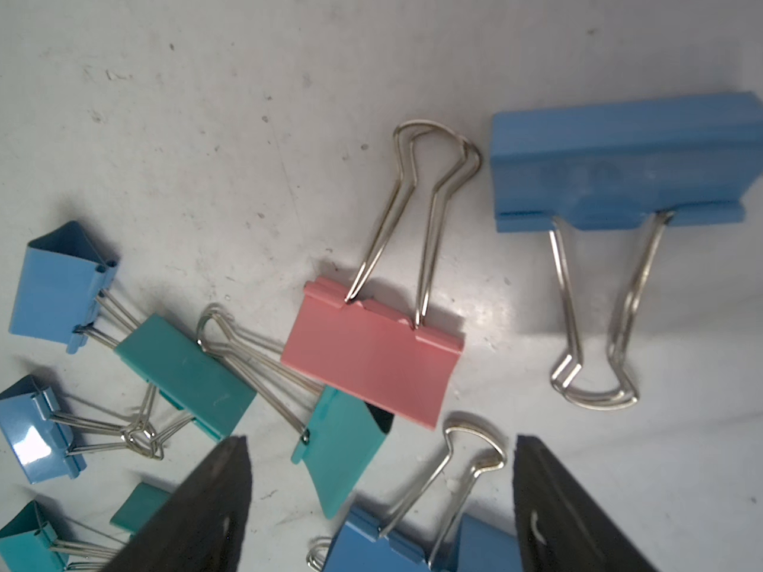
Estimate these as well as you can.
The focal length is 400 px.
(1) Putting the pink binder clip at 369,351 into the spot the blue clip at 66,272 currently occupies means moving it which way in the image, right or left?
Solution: left
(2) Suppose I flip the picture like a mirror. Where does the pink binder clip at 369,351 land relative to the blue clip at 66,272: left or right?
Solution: left
